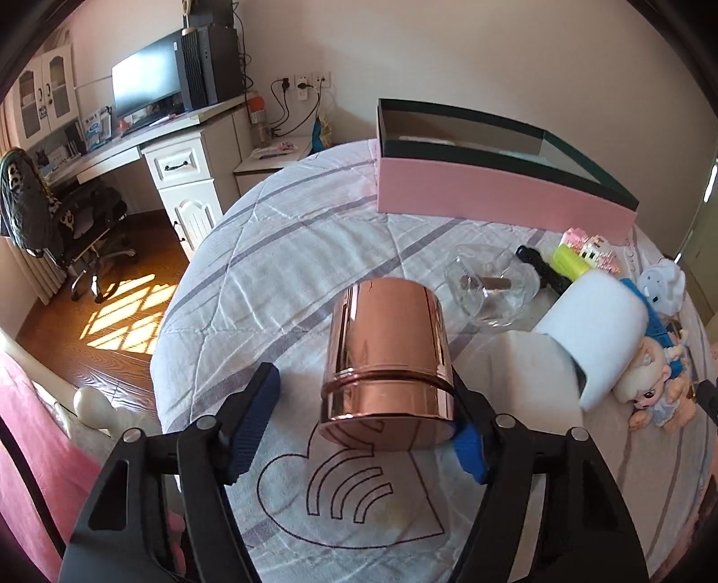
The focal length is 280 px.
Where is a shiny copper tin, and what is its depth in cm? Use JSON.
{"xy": [386, 341], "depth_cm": 8.6}
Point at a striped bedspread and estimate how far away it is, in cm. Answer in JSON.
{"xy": [287, 251], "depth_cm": 16.6}
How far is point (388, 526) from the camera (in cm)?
7.0
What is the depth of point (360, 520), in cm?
7.2
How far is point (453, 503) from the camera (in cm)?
7.5
